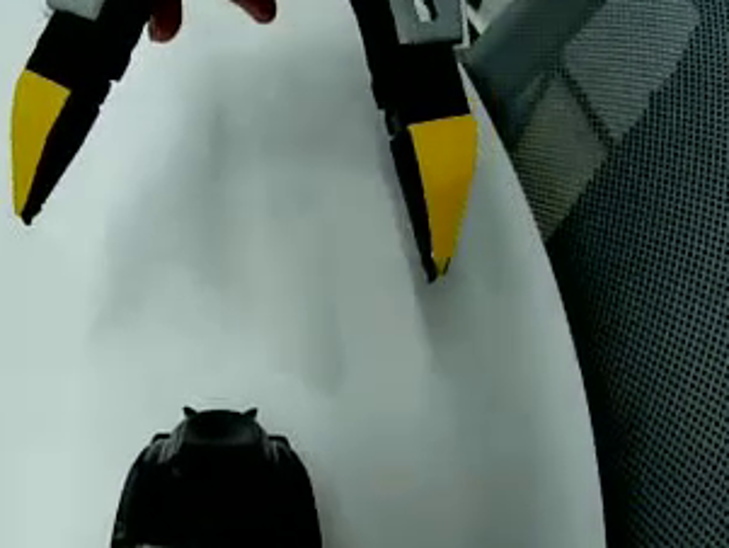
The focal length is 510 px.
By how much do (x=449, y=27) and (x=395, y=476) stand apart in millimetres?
149

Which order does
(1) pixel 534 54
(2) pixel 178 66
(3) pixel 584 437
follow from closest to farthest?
(3) pixel 584 437
(2) pixel 178 66
(1) pixel 534 54

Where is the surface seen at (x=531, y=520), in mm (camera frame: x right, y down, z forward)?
(71, 92, 181)

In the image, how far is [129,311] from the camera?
0.185 meters

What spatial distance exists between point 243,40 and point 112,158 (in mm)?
126

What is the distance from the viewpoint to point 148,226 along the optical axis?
20.7 centimetres

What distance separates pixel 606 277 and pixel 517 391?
0.090 meters

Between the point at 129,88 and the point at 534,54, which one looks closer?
the point at 129,88

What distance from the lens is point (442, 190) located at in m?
0.150

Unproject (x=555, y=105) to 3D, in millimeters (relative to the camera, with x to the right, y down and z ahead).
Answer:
(125, -105, 299)

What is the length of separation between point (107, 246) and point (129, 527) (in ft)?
0.482

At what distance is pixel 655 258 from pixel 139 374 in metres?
0.238

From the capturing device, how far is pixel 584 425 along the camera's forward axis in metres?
0.209

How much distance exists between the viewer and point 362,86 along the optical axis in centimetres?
29.2

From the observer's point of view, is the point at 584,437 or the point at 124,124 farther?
the point at 124,124

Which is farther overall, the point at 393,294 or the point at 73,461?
the point at 393,294

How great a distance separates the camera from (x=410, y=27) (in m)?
0.137

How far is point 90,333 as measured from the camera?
6.94 inches

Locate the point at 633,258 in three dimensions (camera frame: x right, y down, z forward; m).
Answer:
(0.139, -0.011, 0.238)

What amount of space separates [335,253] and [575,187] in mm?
154

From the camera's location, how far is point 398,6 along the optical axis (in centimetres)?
13.6

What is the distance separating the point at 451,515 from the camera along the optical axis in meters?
0.175

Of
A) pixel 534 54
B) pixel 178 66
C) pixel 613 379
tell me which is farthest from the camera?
pixel 534 54
